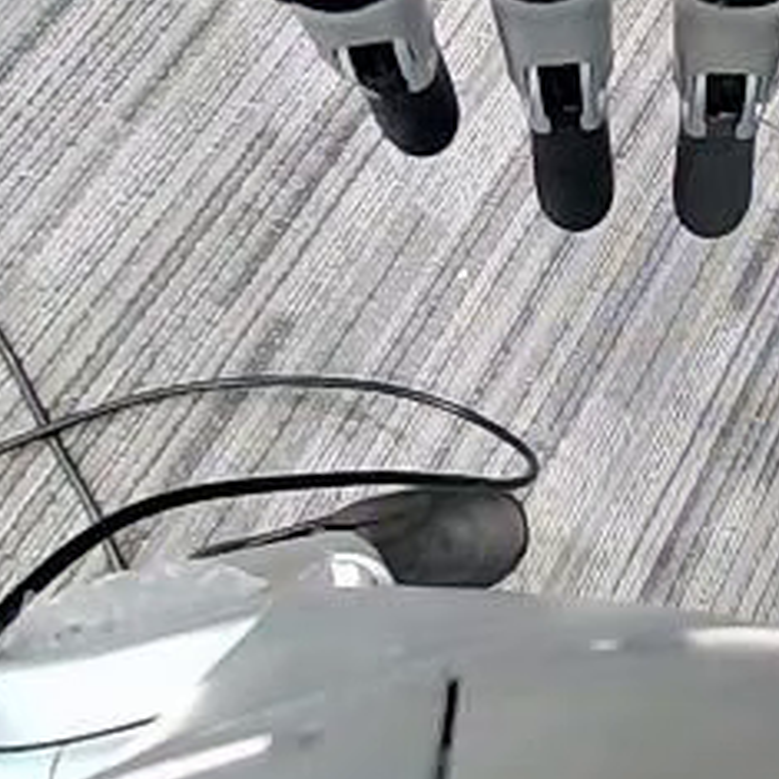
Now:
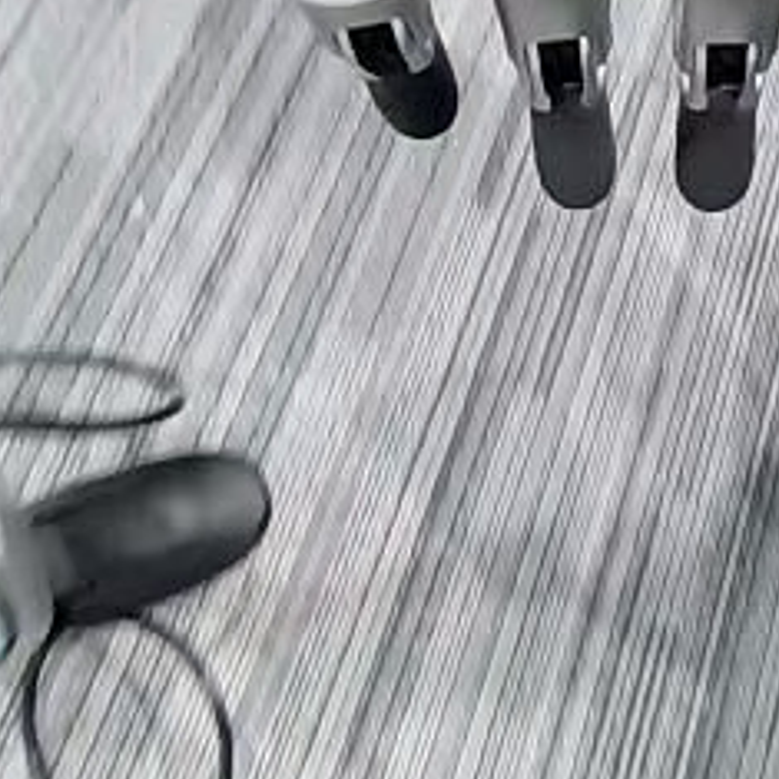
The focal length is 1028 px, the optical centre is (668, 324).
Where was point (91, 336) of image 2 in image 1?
[412, 373]
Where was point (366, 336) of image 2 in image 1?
[624, 408]
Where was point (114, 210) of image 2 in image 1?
[444, 273]
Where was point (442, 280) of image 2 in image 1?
[694, 368]
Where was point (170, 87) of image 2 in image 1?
[502, 177]
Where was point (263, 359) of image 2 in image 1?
[540, 414]
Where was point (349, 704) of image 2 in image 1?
hidden
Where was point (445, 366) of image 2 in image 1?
[685, 445]
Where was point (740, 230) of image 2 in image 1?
out of view
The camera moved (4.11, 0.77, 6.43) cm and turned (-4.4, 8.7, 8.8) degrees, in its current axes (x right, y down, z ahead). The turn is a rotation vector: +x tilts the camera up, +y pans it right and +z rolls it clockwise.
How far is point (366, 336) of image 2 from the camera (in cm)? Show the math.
Match in image 1: (624, 408)
Lens distortion: small
With the camera's turn undone = (624, 408) rotated by (4.4, -8.7, -8.8) degrees = (474, 348)
Shift in x = 474 - 366 = 108 px
Pixels from centre = 474 - 668 = -194 px
Depth = (focal length * move right - pixels from centre * move ahead) / shift = (1028 * 4.11 - (-194) * 6.43) / 108 = (4225.08 - (-1247.42)) / 108 = 5472.5 / 108 = 50.7 cm
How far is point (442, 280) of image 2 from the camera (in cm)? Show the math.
Match in image 1: (694, 368)
Lens distortion: small
With the camera's turn undone = (694, 368) rotated by (4.4, -8.7, -8.8) degrees = (538, 297)
Shift in x = 538 - 442 = 96 px
Pixels from centre = 538 - 668 = -130 px
Depth = (focal length * move right - pixels from centre * move ahead) / shift = (1028 * 4.11 - (-130) * 6.43) / 96 = (4225.08 - (-835.9)) / 96 = 5060.98 / 96 = 52.7 cm
